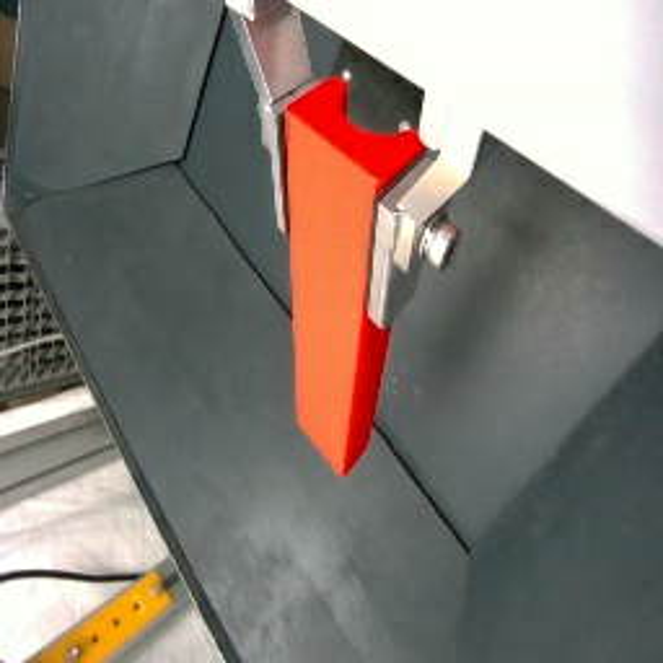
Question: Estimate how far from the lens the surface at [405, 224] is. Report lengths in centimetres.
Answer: 10.5 cm

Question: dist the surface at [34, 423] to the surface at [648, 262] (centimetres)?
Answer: 59.5 cm

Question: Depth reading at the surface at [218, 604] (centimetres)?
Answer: 37.1 cm

